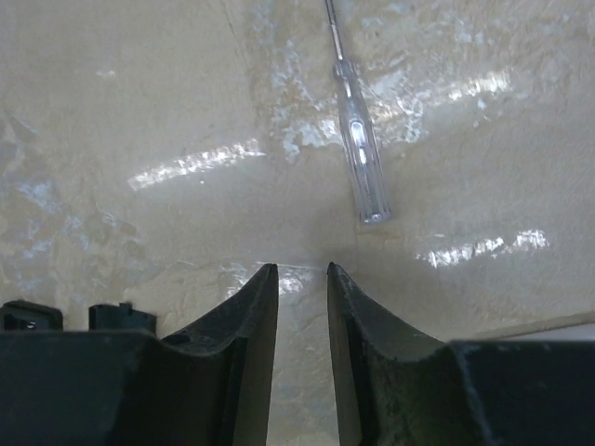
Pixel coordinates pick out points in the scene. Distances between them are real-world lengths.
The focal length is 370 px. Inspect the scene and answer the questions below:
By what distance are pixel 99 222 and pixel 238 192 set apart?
3.31 inches

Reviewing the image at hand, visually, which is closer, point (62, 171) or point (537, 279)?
point (537, 279)

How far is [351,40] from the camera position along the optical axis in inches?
6.23

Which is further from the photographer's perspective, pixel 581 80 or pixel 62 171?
pixel 62 171

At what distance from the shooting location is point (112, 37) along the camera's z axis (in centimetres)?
18.2

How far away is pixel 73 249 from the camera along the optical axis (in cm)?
20.7

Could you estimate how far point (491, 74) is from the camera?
0.489ft

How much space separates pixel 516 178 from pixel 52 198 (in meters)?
0.24

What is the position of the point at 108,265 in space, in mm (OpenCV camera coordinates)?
(-110, 21, 204)

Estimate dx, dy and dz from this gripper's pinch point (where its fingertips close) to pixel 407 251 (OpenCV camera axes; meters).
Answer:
(0.049, -0.007, 0.018)

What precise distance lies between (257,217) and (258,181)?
1.8cm

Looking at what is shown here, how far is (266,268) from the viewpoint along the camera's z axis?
0.444 feet

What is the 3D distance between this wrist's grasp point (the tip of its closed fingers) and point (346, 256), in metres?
0.03

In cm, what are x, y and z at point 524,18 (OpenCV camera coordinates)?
(8.7, -8.4, 14.4)

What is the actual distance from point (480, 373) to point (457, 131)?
14.3cm

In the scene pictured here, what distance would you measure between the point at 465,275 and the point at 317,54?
4.69 inches

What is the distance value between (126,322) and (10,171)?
11.1 cm

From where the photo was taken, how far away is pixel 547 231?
0.505 ft

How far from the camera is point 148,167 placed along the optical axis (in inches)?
7.43

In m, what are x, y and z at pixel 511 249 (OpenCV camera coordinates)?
(0.090, 0.009, 0.158)

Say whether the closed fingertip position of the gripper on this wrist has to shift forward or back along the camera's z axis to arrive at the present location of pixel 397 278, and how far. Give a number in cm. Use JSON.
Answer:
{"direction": "forward", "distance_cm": 2.1}

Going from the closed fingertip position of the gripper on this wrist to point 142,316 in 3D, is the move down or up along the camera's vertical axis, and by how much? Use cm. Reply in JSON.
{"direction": "down", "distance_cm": 3.0}

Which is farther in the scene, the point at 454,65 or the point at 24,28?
the point at 24,28

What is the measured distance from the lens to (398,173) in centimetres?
16.3

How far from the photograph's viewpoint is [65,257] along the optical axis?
0.21m
